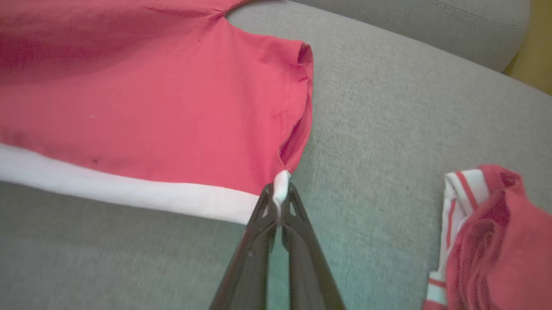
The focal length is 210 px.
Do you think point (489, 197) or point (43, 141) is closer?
point (489, 197)

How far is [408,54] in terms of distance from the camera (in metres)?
0.22

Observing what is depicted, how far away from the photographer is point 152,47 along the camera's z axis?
0.18 meters

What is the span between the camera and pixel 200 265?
4.89 inches

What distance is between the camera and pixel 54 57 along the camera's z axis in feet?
0.52

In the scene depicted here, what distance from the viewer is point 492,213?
11.0 cm

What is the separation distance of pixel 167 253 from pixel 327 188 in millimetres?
109

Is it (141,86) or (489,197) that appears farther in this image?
(141,86)

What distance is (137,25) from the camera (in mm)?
171

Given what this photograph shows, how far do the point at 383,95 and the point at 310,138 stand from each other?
0.08 m

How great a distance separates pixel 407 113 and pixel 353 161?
7.4 cm

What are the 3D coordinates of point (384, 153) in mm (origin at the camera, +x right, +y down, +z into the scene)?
(82, -14, 160)

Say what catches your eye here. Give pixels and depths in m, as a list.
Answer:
- crumpled red-and-white cloth [487,233]: 0.110 m

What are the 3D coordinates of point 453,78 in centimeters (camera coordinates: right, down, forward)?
(18.2, -9.6, 21.1)

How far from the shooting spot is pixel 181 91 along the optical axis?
0.16m

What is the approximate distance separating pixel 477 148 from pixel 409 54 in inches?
4.58

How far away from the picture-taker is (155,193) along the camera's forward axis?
0.419 ft

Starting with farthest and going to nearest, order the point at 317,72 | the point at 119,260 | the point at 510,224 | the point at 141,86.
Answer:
the point at 317,72
the point at 141,86
the point at 119,260
the point at 510,224
